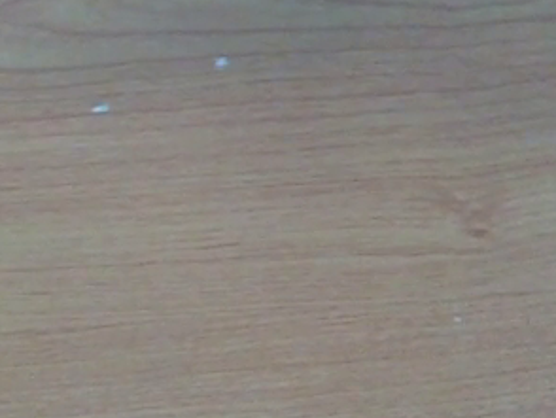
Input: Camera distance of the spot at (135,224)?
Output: About 20.0 centimeters from the camera.
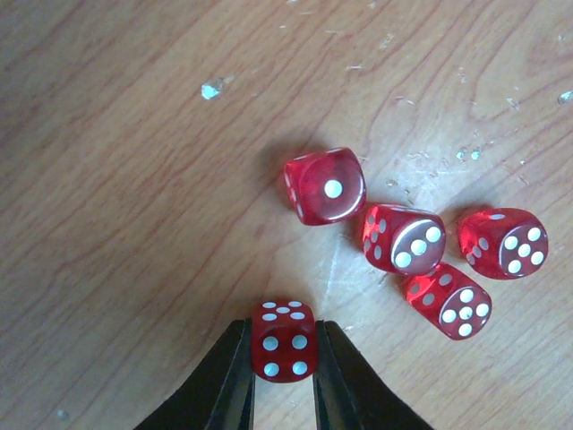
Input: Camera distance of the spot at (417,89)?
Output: About 9.4 centimeters from the camera.
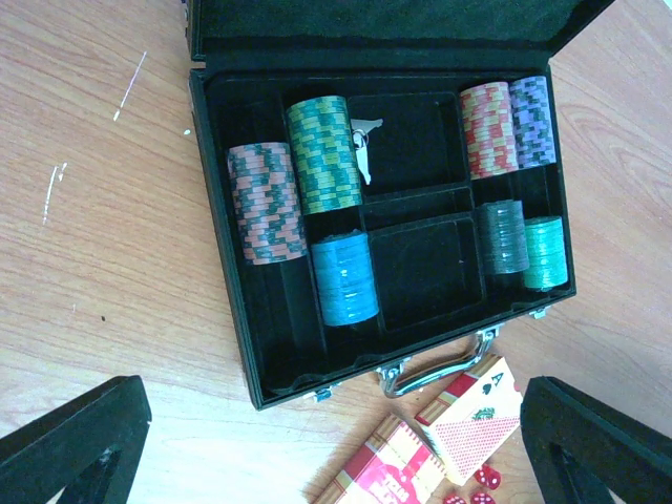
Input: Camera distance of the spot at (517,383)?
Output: About 38.1 centimeters from the camera.
